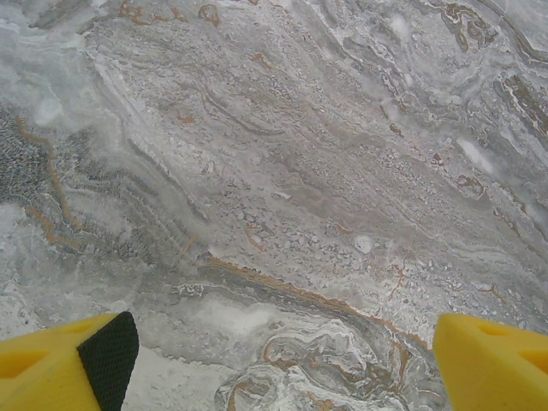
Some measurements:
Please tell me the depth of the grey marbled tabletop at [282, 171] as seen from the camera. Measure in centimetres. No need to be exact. 19
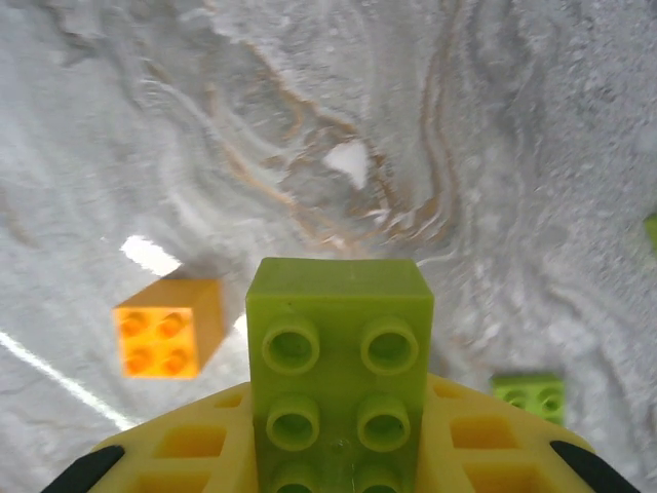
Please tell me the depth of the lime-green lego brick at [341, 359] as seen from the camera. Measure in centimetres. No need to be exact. 7
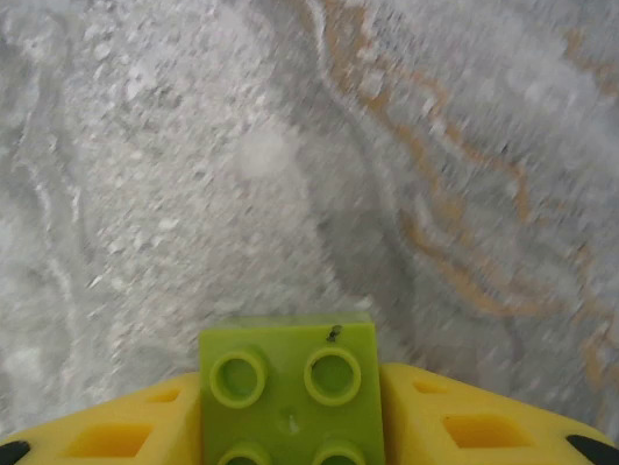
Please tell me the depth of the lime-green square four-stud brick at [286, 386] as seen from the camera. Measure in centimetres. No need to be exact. 8
